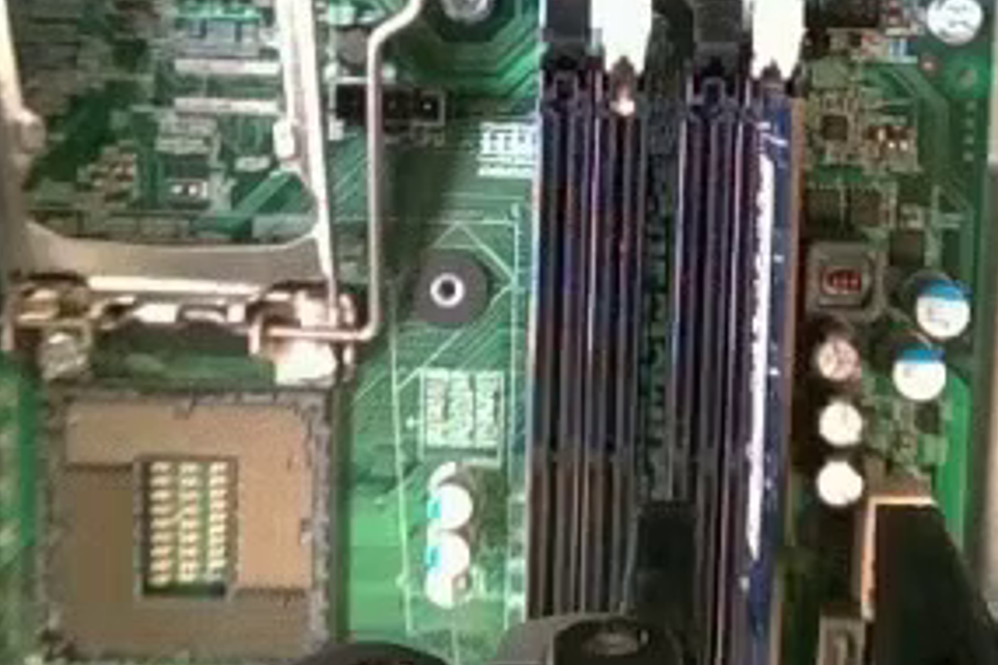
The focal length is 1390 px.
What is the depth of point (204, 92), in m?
0.201
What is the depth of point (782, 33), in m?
0.188
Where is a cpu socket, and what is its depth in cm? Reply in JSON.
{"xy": [187, 523], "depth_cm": 20.6}
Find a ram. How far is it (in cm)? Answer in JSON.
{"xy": [747, 474], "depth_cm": 19.3}
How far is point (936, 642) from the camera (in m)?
0.125
